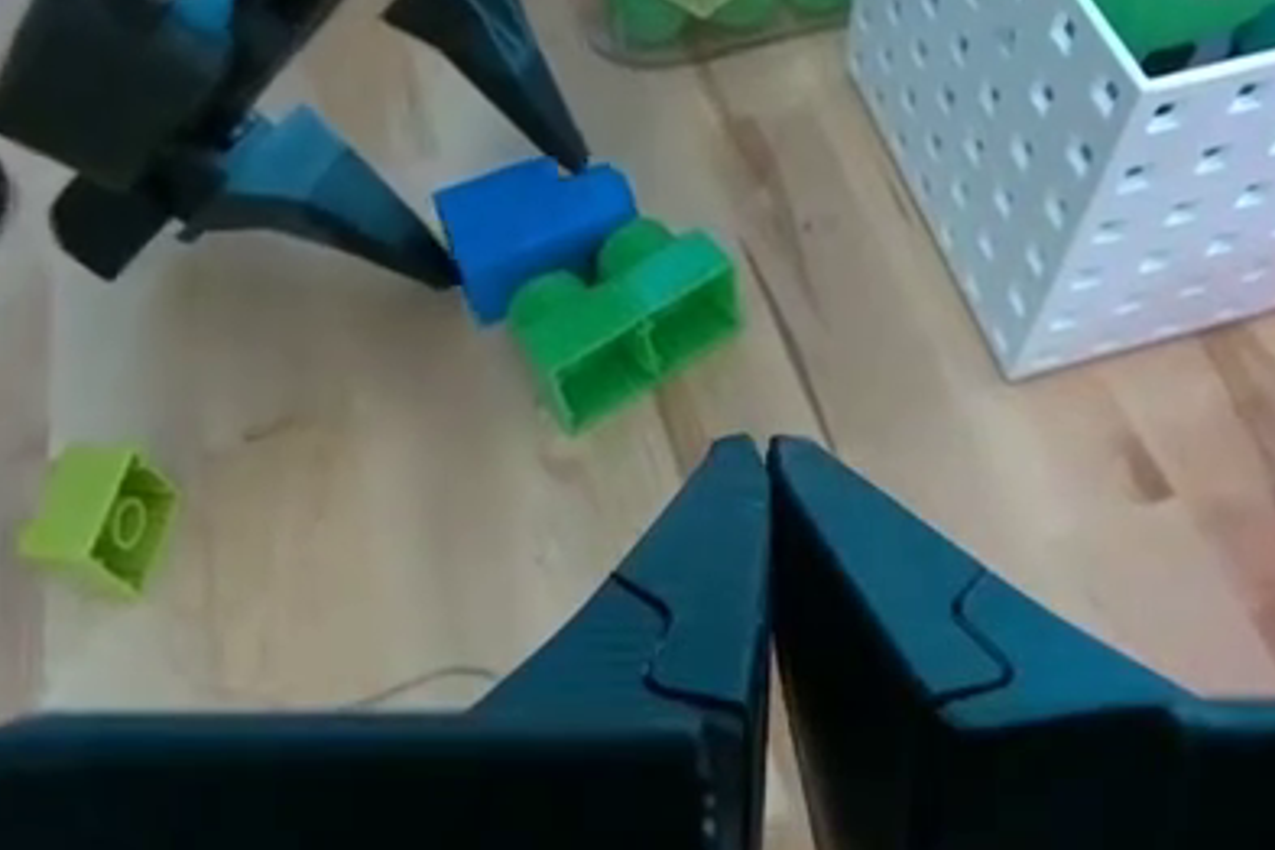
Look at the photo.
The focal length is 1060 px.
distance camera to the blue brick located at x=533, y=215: 32.0 cm
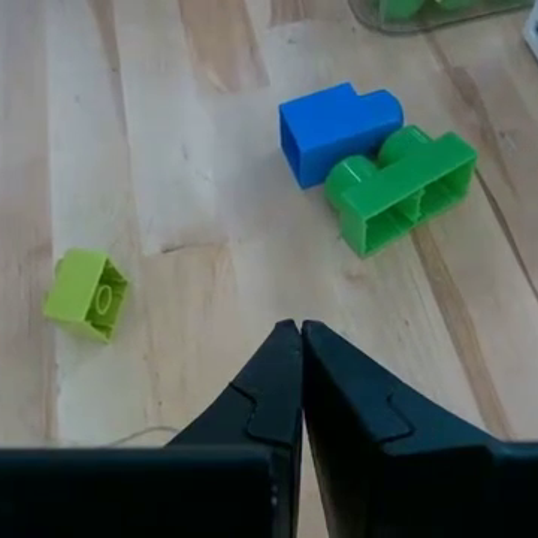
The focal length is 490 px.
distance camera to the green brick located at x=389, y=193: 21.1 cm
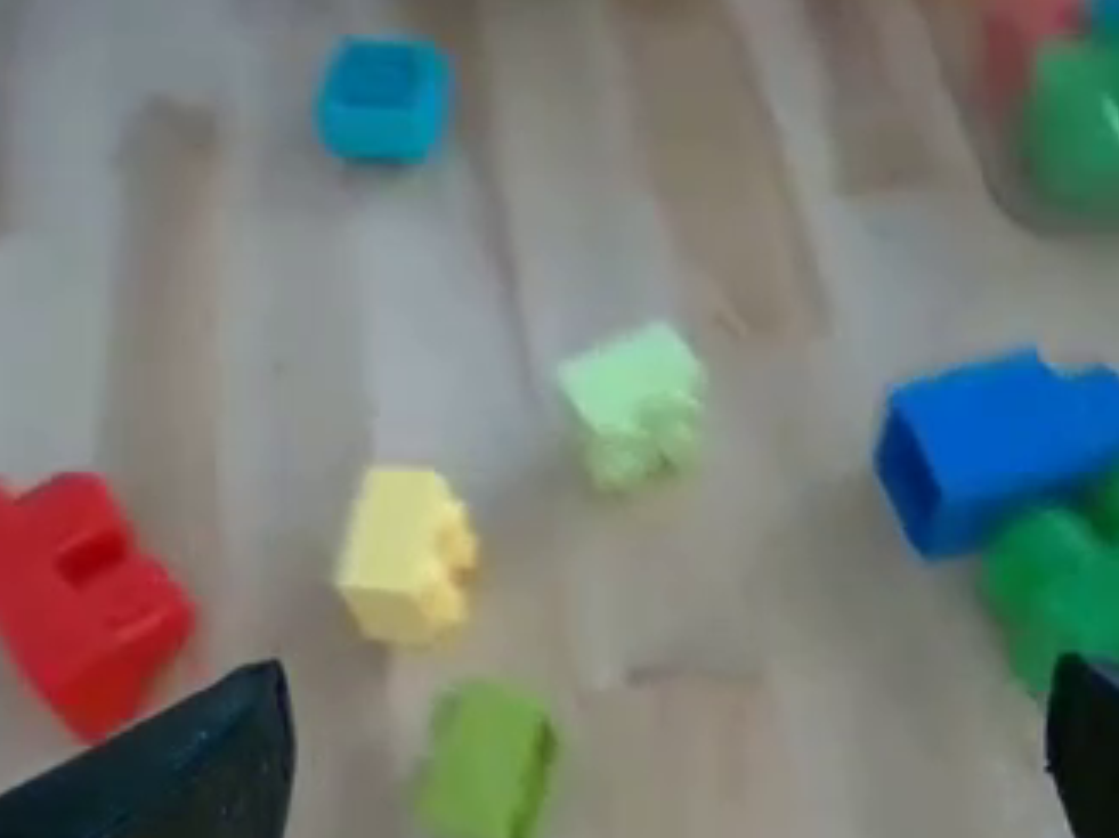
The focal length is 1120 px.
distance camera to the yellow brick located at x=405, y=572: 25.1 cm
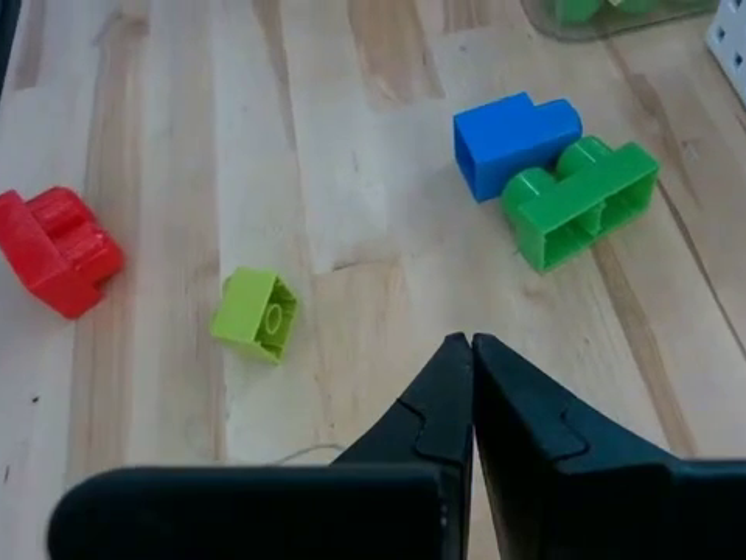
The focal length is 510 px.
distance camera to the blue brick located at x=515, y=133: 23.4 cm
